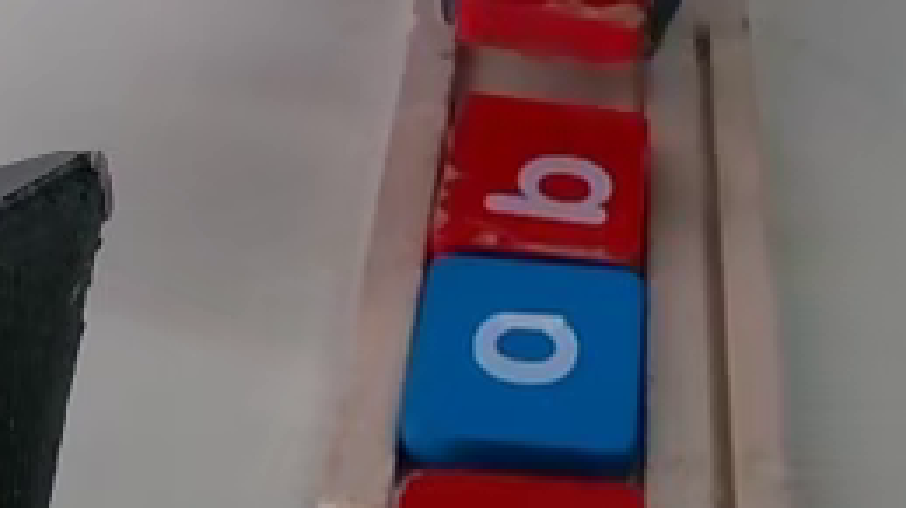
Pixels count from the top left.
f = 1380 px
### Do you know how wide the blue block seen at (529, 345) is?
My estimate is 3.1 centimeters.

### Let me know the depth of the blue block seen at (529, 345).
Roughly 18.6 centimeters from the viewpoint.

